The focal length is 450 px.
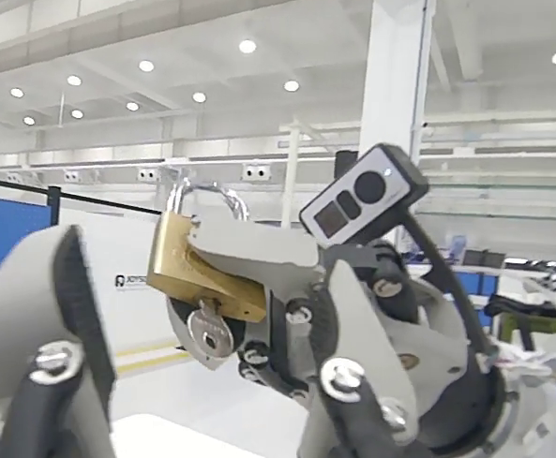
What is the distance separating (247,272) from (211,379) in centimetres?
295.2

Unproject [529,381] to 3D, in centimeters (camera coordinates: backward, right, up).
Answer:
(-21.2, 11.5, -7.0)

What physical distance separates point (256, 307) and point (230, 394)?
2.713 m

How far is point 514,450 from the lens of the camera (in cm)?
20.6

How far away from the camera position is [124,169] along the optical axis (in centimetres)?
620.3

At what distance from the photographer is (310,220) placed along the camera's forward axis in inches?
10.78

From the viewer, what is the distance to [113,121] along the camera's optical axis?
6.317 m

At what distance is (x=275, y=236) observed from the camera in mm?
174

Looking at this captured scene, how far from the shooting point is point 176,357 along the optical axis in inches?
130.10

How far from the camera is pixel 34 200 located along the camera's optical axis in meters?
2.625

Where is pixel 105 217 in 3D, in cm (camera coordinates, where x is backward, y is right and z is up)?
(-286.6, -113.5, 8.0)

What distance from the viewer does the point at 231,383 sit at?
9.518ft

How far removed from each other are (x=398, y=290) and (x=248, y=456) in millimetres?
571
